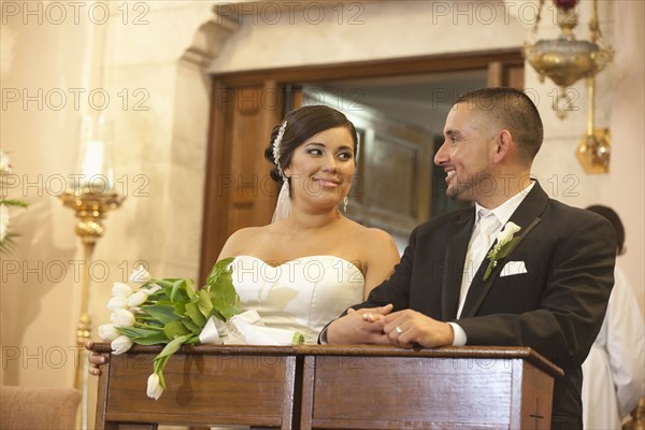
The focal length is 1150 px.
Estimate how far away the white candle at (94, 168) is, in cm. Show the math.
Edge pixels: (95, 140), (94, 190)
Actual span ~ 32.3 cm
Span in the image = sqrt((95 - 94)**2 + (190 - 140)**2) = 50 px
Depth = focal length * actual span / span in the image = 1150 * 32.3 / 50 = 742.9 cm
